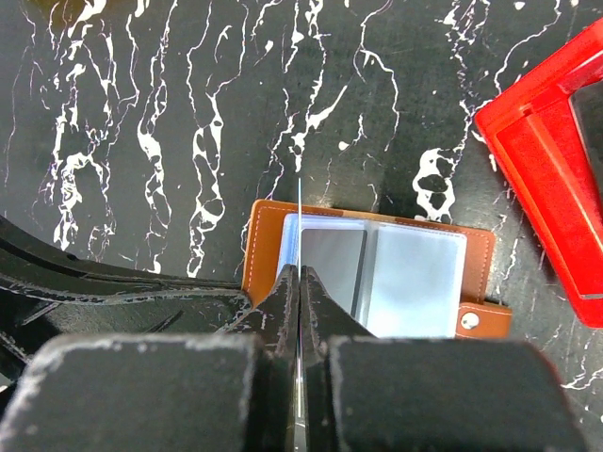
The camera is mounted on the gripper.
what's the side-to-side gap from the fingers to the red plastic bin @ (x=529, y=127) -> 4.2 inches to the right.
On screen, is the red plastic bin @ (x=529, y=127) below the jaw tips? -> No.
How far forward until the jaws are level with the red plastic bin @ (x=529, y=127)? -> About 2.5 inches.
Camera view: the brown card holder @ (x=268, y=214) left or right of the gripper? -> From what I can see, left.
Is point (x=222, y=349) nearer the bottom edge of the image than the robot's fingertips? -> Yes.
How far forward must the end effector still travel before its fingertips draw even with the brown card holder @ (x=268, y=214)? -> The brown card holder @ (x=268, y=214) is 1.7 inches ahead.
